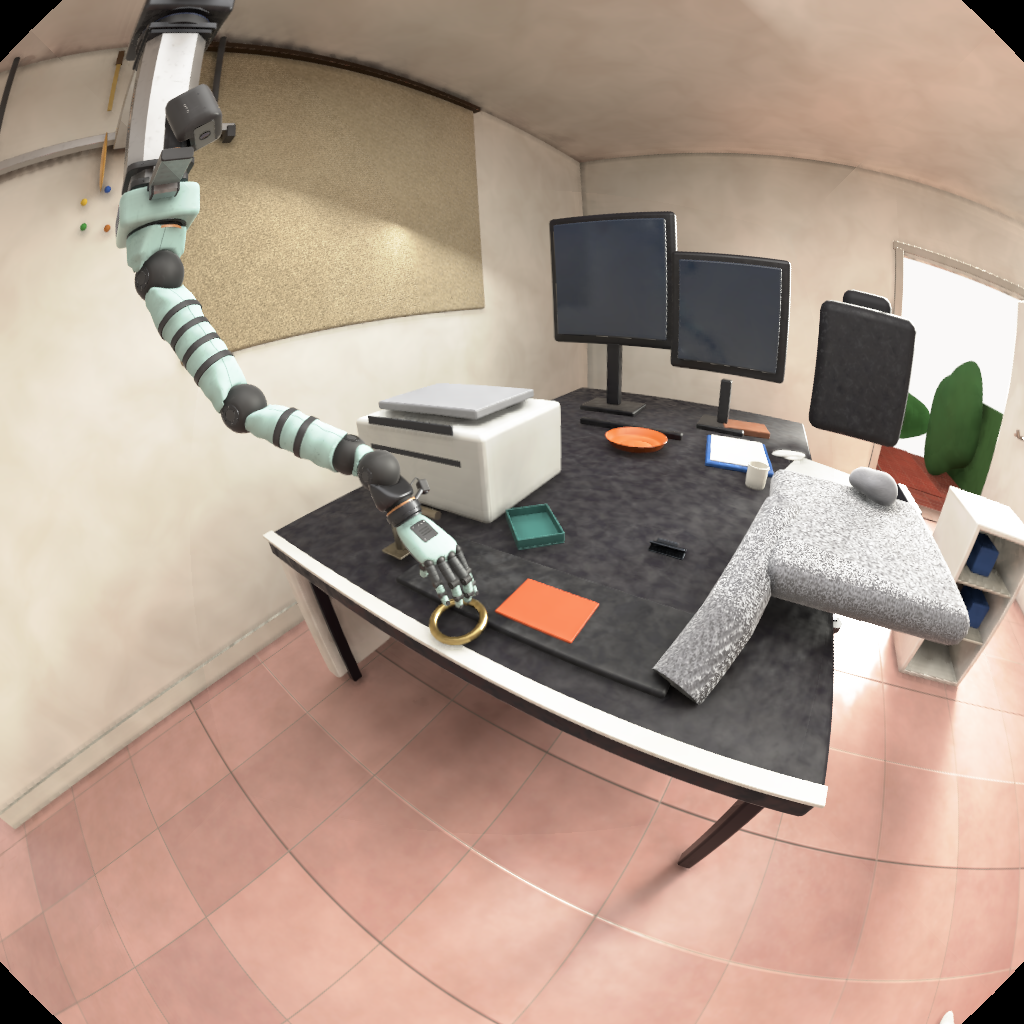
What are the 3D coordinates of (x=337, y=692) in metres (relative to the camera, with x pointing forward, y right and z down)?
(1.563, -0.761, 0.787)

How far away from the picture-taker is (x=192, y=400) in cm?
127.3

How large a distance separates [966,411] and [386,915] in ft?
20.13

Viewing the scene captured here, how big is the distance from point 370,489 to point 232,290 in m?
1.40

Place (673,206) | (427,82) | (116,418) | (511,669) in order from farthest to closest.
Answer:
(673,206)
(427,82)
(116,418)
(511,669)

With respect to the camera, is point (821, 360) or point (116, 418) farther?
point (821, 360)

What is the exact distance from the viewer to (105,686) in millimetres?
1045

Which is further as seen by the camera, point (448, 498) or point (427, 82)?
point (427, 82)

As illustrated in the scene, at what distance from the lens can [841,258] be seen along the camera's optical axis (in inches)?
86.53

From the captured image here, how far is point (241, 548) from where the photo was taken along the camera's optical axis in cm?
161.8

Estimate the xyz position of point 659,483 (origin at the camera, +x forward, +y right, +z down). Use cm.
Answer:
(142.2, 53.5, -10.3)

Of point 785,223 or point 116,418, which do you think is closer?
point 116,418

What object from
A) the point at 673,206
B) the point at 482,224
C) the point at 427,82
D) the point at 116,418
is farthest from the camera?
the point at 673,206

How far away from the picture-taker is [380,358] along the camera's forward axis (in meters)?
2.04

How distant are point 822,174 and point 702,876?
4.61 metres

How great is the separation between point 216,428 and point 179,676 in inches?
46.37

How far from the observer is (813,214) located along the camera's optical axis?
7.064ft

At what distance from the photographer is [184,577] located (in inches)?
54.54

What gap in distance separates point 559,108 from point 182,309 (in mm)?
3008

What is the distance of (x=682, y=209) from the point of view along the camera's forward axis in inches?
110.65

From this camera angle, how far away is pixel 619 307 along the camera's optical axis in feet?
6.56

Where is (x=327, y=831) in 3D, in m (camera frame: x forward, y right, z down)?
(0.998, -0.627, 1.086)

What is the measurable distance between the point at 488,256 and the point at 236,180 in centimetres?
179.7
